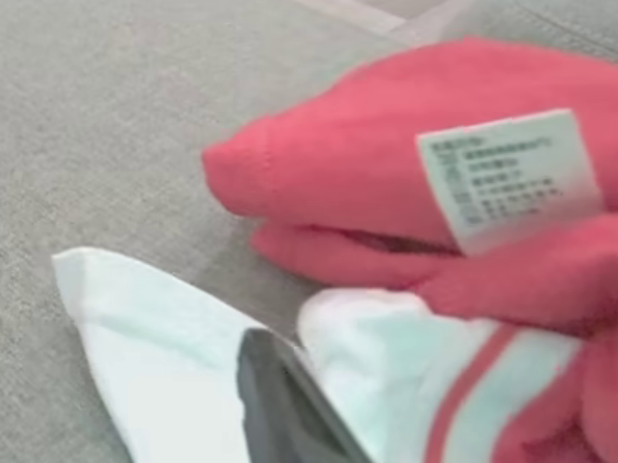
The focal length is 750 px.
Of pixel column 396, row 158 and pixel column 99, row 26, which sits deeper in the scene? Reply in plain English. Pixel column 99, row 26 is further away.
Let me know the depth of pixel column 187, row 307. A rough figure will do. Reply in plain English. Pixel column 187, row 307 sits about 0.17 meters away.
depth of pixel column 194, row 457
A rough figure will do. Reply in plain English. Estimated at 0.15 meters.
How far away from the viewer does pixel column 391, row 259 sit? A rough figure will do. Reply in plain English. Pixel column 391, row 259 sits about 0.17 meters away.
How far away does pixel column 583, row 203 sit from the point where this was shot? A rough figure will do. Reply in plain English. That's 0.15 meters.
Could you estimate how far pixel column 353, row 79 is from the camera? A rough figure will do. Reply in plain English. About 0.20 meters from the camera.
